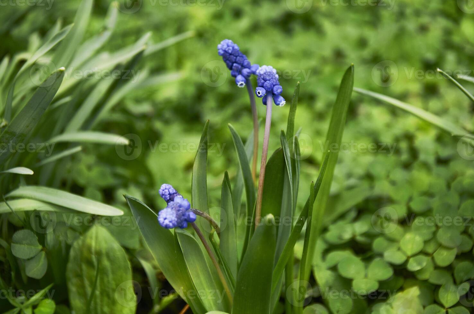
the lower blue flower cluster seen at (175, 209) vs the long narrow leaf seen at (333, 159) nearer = the lower blue flower cluster
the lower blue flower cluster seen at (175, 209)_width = 1.9 centimetres
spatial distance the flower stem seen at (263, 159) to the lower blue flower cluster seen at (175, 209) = 7.3 centimetres
